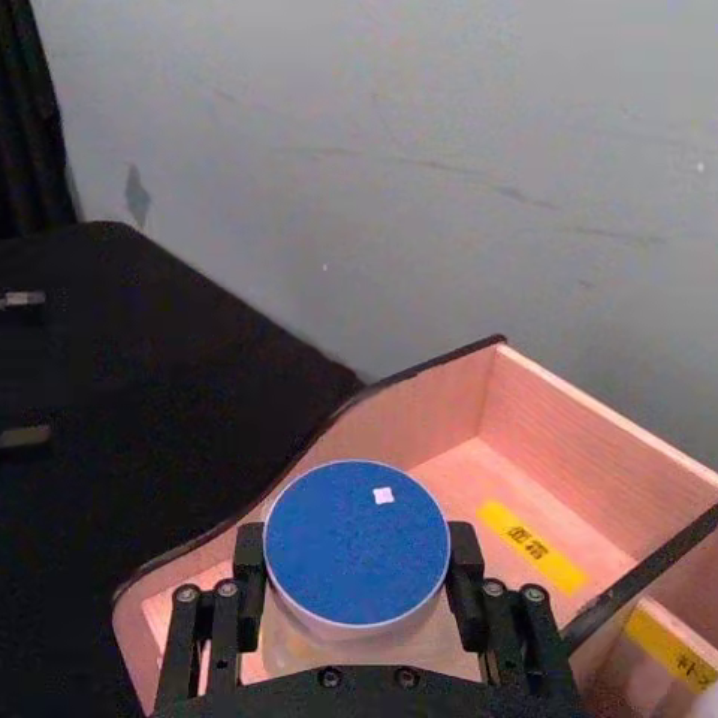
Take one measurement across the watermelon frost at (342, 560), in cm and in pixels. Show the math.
Actual size ≈ 4.4 cm
Endpoints: (267, 563), (449, 558)
Apparent size = sqrt((449 - 267)^2 + (563 - 558)^2) = 182 px
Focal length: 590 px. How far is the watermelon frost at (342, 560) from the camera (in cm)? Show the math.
Depth = focal length * actual size / apparent size = 590 * 4.4 / 182 = 14.3 cm
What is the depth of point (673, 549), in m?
0.178
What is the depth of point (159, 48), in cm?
53.3
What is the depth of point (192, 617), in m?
0.129
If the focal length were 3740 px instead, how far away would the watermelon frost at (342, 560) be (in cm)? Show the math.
Depth = focal length * actual size / apparent size = 3740 * 4.4 / 182 = 90.4 cm
